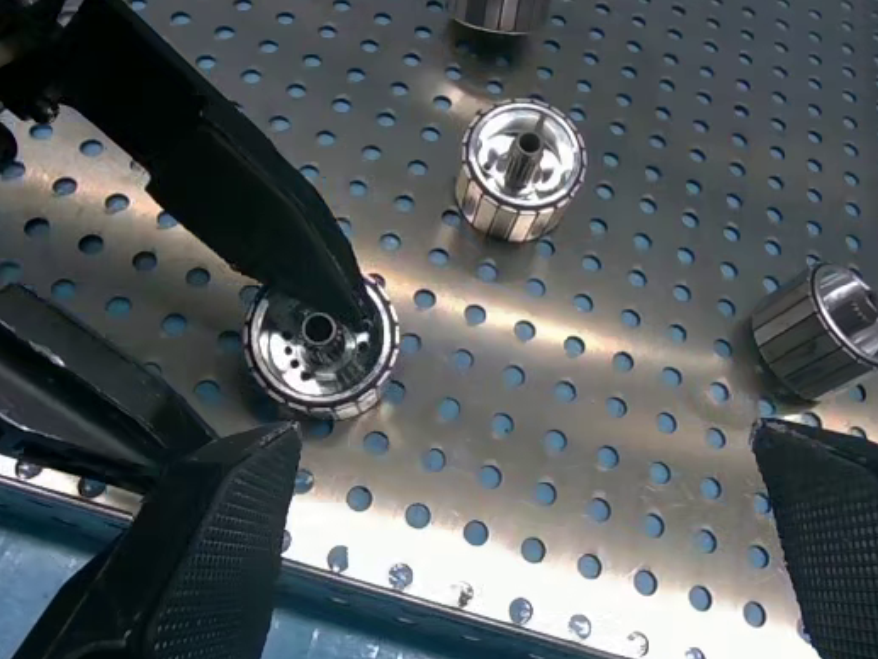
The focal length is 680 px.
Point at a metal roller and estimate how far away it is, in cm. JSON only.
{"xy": [822, 332], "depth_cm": 20.4}
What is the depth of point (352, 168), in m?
0.221
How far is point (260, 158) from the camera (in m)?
0.135
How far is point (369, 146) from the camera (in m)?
0.227
